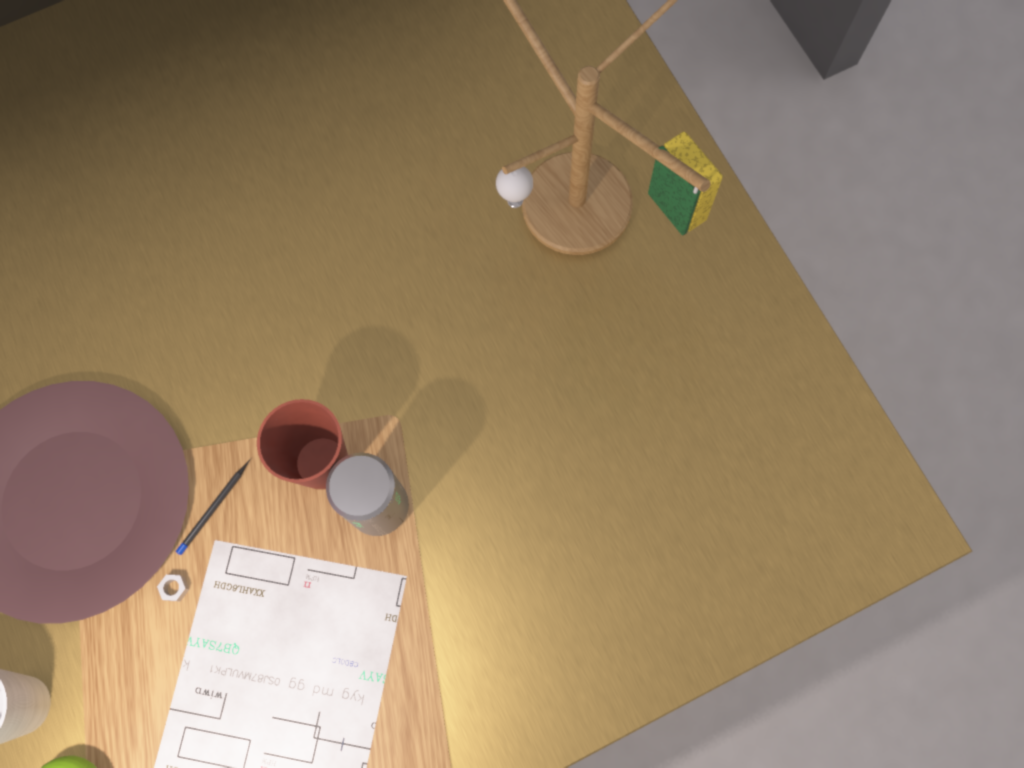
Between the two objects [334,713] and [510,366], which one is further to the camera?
[510,366]

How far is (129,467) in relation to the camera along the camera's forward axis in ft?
3.52

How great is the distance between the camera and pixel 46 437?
1083 millimetres

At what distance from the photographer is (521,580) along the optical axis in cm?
103.5

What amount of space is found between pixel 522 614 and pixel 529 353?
11.25 inches

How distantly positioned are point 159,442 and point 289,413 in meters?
0.18

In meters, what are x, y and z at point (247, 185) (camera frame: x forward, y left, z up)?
(1.171, 0.314, 0.236)

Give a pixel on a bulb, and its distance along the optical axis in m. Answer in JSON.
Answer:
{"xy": [515, 186], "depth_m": 0.974}

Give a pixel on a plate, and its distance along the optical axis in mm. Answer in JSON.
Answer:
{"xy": [84, 499], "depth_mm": 1063}

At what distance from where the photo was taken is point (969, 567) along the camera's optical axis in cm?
171.8

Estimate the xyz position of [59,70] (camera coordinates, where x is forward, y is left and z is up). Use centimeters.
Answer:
(122.1, 56.1, 38.8)

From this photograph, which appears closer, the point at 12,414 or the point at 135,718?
the point at 135,718

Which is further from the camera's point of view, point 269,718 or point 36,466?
point 36,466

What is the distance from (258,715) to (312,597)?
127 millimetres

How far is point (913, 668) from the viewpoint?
5.488 feet

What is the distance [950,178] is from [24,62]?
63.90 inches

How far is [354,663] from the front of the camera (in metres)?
1.01

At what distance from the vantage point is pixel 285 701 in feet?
3.29

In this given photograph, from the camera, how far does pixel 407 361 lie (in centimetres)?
110.5
